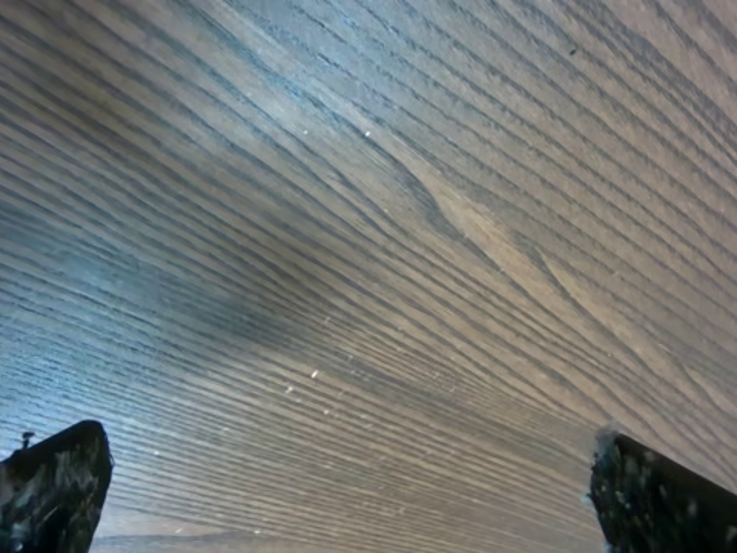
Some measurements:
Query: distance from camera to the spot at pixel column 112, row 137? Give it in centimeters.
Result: Roughly 12.9cm
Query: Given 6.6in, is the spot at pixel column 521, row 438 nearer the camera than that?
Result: No
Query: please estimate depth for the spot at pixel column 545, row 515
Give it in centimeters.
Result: Roughly 28.4cm
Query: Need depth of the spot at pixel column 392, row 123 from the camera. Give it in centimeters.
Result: Roughly 15.5cm
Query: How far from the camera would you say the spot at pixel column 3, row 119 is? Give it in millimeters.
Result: Roughly 119mm
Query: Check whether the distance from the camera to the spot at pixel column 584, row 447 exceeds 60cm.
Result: No
